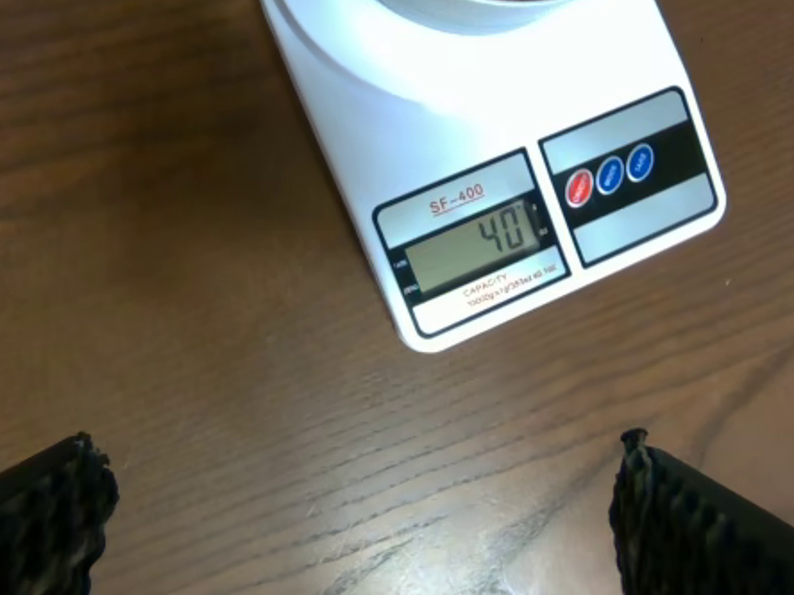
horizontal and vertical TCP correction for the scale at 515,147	2 inches to the right / 1 inch up
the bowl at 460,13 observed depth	7 inches
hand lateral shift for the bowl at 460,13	1 inch to the right
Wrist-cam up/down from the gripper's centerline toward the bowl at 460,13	up
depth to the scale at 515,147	9 inches
